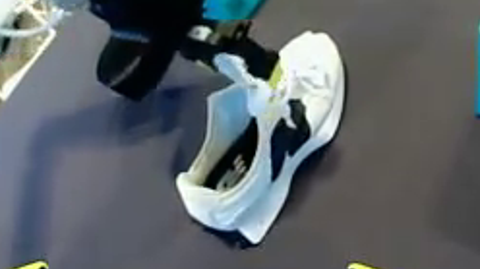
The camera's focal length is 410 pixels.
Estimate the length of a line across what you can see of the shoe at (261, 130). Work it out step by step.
Actual span ~ 13.8 cm
Edges: (207, 112), (316, 148)
Apparent span = sqrt((316 - 207)**2 + (148 - 112)**2) = 115 px
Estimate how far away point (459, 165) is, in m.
0.383
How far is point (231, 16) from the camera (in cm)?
65.2
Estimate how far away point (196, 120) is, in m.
0.619
